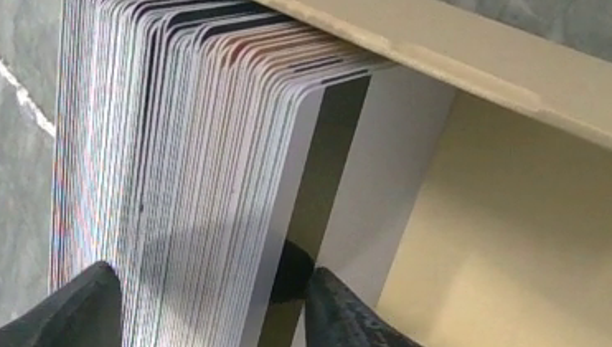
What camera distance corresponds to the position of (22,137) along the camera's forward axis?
0.895 ft

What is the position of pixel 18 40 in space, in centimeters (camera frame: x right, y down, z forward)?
(-10.5, -4.9, 25.4)

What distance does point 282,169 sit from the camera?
0.120 meters

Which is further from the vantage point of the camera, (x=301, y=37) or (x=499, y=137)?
(x=499, y=137)

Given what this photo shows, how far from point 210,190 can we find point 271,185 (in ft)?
0.047

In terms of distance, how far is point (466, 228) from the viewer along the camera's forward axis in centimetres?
16.3

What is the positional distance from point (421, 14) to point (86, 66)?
66mm

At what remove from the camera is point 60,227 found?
163mm

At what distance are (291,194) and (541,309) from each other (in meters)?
0.069

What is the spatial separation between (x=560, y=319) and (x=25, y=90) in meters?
0.200

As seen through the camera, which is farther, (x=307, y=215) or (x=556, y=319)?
(x=556, y=319)

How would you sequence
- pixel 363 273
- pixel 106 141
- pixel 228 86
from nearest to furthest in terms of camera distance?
pixel 228 86, pixel 106 141, pixel 363 273

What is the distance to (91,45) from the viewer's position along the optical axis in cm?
13.7

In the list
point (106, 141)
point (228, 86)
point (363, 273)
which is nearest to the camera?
point (228, 86)

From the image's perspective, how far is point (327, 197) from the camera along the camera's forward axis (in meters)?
0.135

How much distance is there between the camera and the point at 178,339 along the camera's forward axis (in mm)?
149

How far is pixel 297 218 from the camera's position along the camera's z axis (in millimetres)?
131

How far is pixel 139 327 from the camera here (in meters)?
0.155

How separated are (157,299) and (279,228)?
3.8 cm

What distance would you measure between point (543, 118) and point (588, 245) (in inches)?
2.20

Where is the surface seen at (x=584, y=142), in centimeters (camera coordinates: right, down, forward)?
(5.4, -0.6, 14.4)

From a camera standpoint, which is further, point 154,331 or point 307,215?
point 154,331

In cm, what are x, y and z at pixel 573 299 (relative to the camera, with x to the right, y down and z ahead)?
(5.6, 2.7, 15.5)
